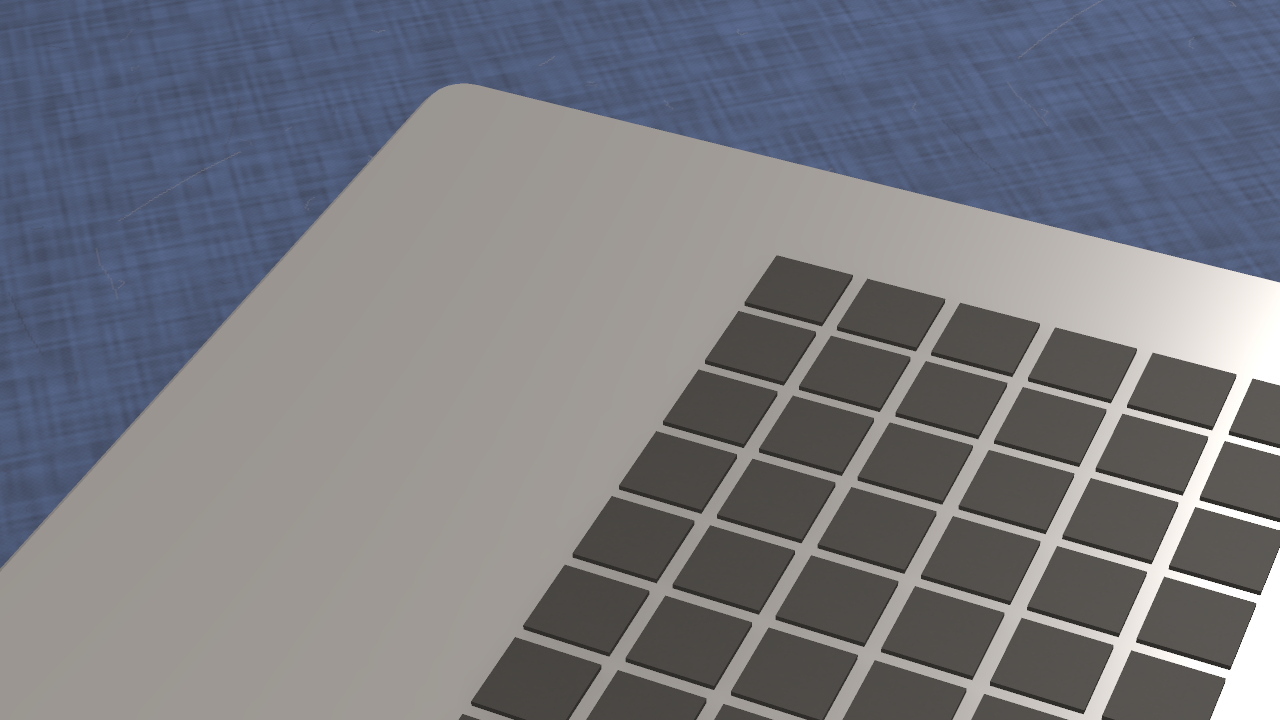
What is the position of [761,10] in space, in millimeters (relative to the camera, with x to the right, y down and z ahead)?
(28, -80, 631)

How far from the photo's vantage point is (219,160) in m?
0.59

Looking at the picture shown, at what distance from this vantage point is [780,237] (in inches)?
21.46

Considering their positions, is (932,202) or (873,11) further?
(873,11)

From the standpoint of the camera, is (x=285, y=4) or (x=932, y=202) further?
(x=285, y=4)

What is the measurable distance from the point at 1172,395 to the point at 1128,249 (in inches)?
1.79

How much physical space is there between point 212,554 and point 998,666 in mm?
137

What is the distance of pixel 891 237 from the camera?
21.43 inches

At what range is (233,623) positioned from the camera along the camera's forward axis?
0.47 metres

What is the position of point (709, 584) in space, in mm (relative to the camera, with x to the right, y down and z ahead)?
(12, 38, 469)

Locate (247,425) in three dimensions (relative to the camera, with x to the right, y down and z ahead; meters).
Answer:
(-0.072, 0.012, 0.505)

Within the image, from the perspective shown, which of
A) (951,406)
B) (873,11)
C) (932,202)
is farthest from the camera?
(873,11)

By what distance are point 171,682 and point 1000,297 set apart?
17.7 centimetres

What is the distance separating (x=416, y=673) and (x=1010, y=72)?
8.92 inches

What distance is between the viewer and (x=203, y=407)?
1.670 feet

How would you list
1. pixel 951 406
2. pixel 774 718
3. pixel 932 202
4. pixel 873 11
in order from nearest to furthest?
pixel 774 718
pixel 951 406
pixel 932 202
pixel 873 11

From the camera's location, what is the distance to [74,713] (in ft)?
1.48

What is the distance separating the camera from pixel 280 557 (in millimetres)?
478

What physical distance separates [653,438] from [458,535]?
4.2 centimetres

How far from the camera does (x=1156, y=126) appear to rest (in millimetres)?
592

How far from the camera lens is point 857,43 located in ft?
2.03
